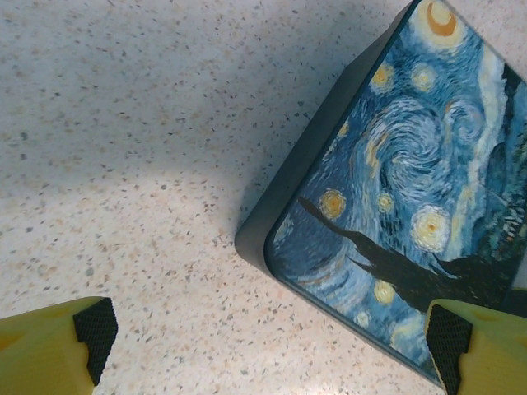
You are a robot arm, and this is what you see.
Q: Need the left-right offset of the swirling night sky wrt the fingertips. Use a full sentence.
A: Taken left-right from the claw, the swirling night sky is located 7.5 cm right.
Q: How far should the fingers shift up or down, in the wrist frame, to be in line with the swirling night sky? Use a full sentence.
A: Aligning the fingers with the swirling night sky, as seen in the wrist camera, takes a vertical move of 1.2 cm up.
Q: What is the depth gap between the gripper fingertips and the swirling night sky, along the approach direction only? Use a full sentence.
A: The forward distance from the fingertips along the gripper's axis to the swirling night sky is 7.9 cm.
